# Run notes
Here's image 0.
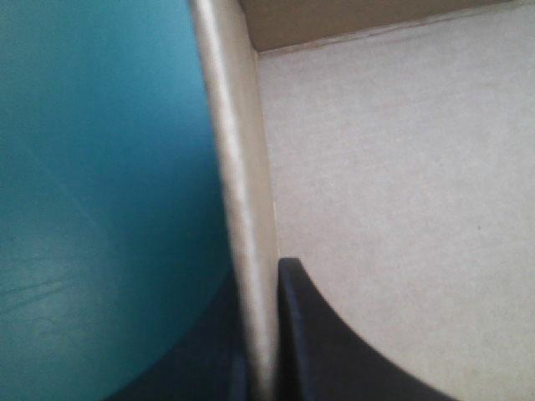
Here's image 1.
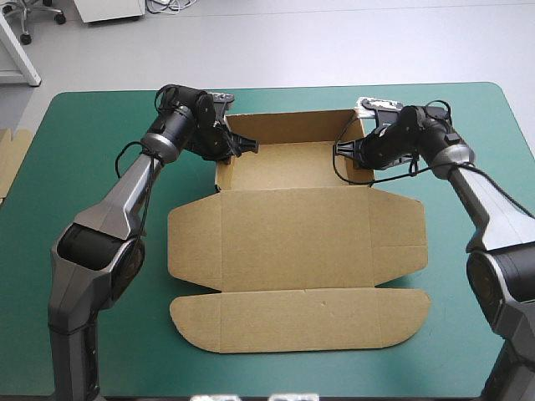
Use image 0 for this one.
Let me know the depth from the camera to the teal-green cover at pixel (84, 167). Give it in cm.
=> Approximately 19.8 centimetres.
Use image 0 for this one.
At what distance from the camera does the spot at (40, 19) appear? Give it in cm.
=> The camera is 19.4 centimetres from the spot at (40, 19).
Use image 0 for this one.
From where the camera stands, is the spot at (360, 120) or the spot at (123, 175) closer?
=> That's the spot at (360, 120).
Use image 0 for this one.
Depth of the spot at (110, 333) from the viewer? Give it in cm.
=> Somewhere near 20.4 centimetres.
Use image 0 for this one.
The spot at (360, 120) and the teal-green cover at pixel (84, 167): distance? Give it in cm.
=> Looks like 13.1 centimetres.
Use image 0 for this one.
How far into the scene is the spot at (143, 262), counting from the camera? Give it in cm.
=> It's 20.3 centimetres away.
